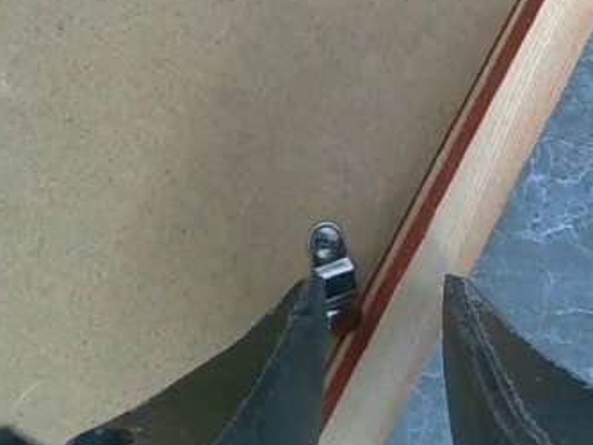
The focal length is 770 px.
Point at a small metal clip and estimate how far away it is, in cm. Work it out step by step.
Location: (328, 241)
Opposite edges: (321, 222), (347, 318)
Size in pixels = √((347 - 321)² + (318 - 222)²) = 99 px
Real size ≈ 2.1 cm
Depth = focal length × real size / size in pixels = 770 × 2.1 / 99 = 16.3 cm
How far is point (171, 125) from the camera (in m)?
0.139
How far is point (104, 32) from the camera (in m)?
0.131
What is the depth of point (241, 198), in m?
0.146
